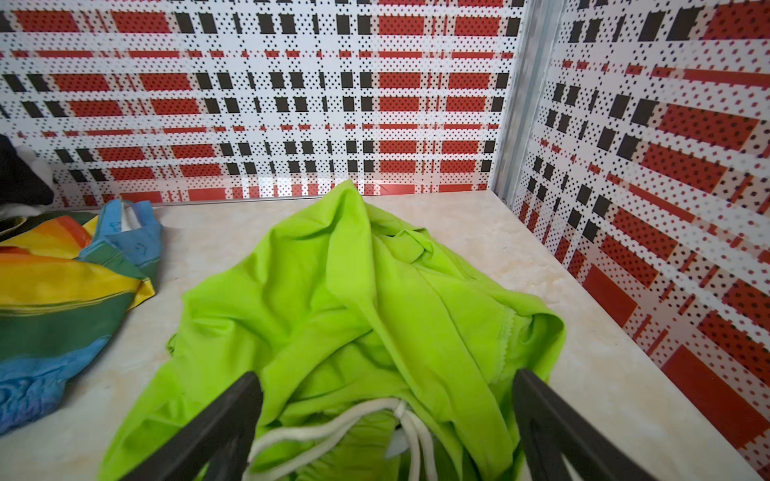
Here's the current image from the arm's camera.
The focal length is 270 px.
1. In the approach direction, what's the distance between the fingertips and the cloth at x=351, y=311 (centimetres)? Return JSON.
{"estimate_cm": 7.3}
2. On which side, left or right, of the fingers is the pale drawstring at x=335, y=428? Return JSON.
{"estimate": "left"}
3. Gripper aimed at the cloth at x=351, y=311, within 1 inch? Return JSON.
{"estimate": false}
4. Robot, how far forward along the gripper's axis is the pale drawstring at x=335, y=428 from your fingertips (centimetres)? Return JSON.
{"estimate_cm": 1.7}
